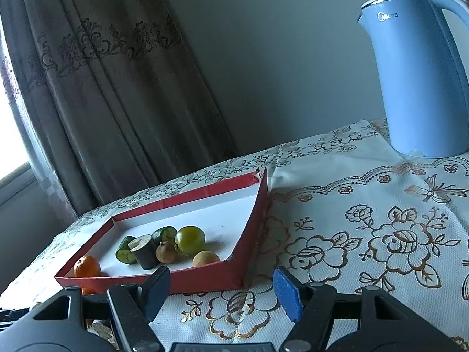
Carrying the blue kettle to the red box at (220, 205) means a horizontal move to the left in the frame.
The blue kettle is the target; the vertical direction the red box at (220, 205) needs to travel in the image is up.
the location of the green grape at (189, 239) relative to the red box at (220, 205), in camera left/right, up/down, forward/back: 34 millimeters to the left, 41 millimeters down and 99 millimeters back
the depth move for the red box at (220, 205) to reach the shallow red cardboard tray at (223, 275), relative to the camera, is closer
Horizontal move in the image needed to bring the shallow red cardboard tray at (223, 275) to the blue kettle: right.
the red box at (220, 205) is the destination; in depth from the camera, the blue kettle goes farther
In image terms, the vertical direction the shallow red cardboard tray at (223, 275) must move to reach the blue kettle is up.
